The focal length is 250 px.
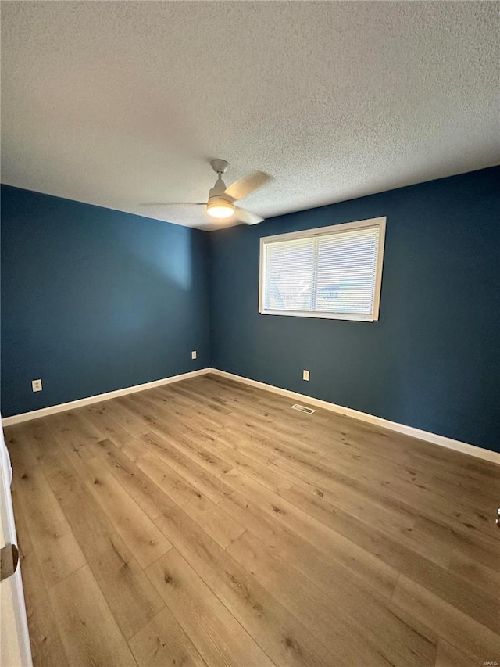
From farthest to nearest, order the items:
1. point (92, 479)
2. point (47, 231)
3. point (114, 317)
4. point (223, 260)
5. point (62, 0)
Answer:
point (223, 260) > point (114, 317) > point (47, 231) > point (92, 479) > point (62, 0)

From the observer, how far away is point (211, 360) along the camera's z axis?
448cm

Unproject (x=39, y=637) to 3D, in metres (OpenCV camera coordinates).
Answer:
(-0.81, 1.17, 0.98)

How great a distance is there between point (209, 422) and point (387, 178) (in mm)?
2862

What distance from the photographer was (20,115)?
4.71 ft

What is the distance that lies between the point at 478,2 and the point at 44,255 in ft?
11.4

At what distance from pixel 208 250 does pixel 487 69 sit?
11.7ft

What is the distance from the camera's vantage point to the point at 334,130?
155 centimetres

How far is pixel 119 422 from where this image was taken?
8.73 feet

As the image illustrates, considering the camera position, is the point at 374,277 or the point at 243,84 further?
the point at 374,277

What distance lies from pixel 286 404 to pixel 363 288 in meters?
1.63

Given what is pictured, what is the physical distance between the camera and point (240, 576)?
1.22 metres

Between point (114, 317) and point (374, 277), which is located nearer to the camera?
point (374, 277)

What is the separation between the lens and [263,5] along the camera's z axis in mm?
875

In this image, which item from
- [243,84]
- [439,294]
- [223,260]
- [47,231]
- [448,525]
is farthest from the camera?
[223,260]

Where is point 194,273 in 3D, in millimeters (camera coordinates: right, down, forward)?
(-902, -972, 4082)

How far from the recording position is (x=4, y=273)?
8.02 ft

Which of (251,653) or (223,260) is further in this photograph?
(223,260)

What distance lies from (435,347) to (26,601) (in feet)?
10.2

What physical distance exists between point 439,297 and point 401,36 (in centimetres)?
188

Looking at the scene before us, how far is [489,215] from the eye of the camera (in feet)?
6.59

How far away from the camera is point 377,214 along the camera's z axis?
99.7 inches

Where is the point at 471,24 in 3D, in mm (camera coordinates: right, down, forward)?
(820, -1143, 936)
